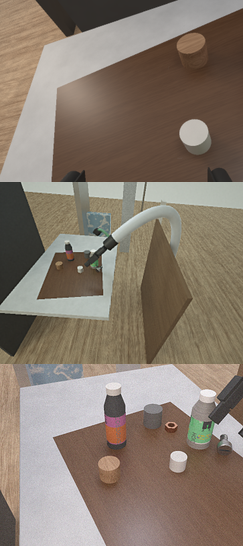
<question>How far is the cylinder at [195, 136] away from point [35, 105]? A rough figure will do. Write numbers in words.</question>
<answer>thirty-one centimetres</answer>
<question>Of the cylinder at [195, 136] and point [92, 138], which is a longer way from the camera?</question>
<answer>point [92, 138]</answer>
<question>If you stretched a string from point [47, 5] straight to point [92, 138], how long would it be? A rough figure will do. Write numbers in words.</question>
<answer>one hundred fifty-seven centimetres</answer>
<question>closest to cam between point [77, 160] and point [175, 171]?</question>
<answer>point [175, 171]</answer>
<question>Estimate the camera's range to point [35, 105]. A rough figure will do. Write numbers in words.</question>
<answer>forty-three centimetres</answer>
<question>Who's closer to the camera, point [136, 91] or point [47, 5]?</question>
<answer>point [136, 91]</answer>
